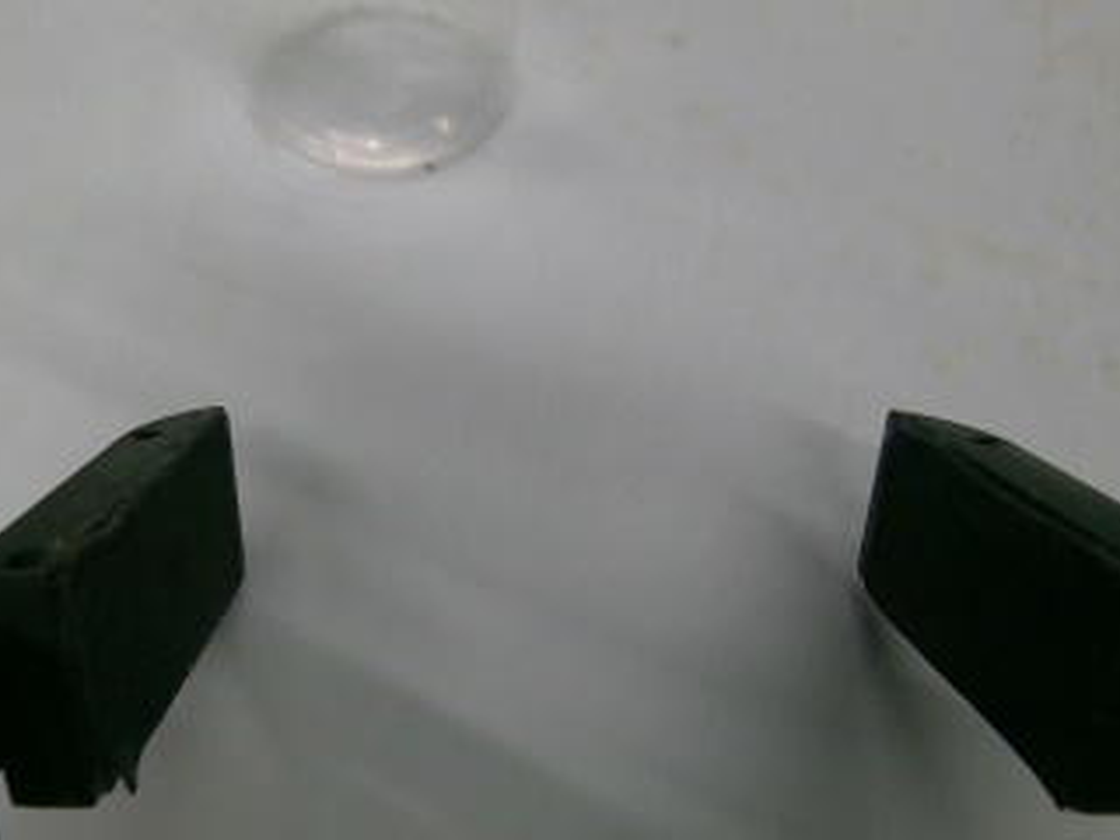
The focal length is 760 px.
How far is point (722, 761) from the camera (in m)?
0.092
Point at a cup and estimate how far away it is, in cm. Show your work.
Position in the image: (383, 89)
Edge pixels: (250, 91), (509, 91)
Apparent span = 509 - 250 = 259 px
True span ≈ 4.8 cm
Depth = focal length × true span / apparent span = 760 × 4.8 / 259 = 14.1 cm
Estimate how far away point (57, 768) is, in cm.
6.0
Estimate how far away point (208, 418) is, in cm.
8.3
